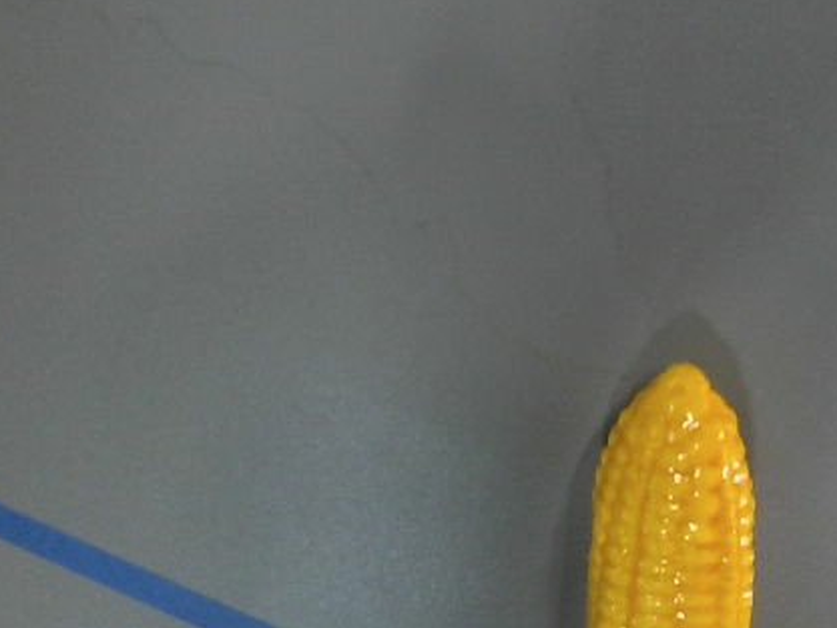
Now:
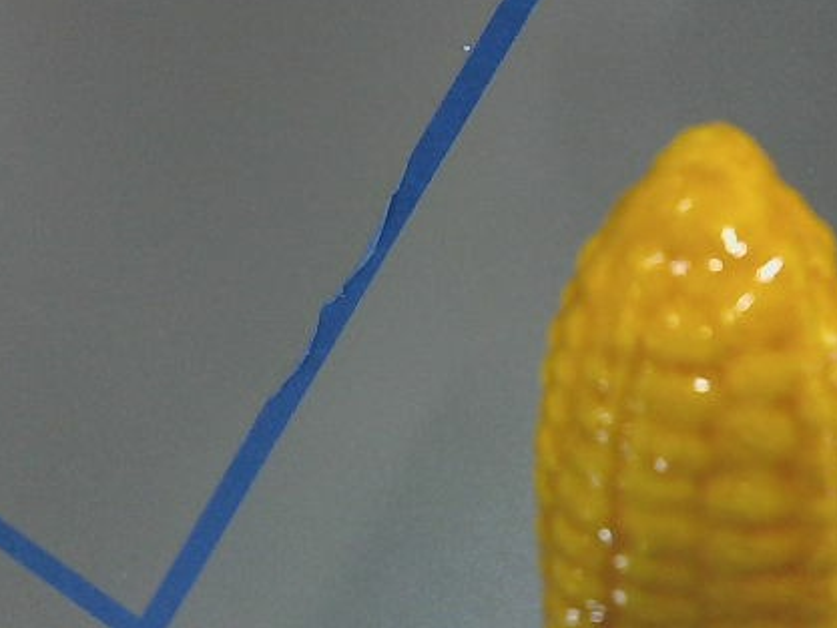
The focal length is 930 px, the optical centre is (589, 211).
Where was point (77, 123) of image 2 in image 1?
out of view
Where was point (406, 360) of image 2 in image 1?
out of view
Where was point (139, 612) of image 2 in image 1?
out of view
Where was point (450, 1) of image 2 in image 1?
out of view
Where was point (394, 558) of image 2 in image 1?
out of view
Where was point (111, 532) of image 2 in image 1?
out of view
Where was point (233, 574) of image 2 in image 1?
out of view
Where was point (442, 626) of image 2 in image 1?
out of view
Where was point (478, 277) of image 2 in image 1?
out of view
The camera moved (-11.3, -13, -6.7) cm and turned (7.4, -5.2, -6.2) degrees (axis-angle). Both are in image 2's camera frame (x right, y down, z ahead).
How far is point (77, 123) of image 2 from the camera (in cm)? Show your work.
Match in image 1: out of view, so can't triangulate
Depth by eye ≈ 32.0 cm
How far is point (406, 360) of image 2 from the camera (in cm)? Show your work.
Match in image 1: out of view, so can't triangulate
Depth by eye ≈ 30.8 cm
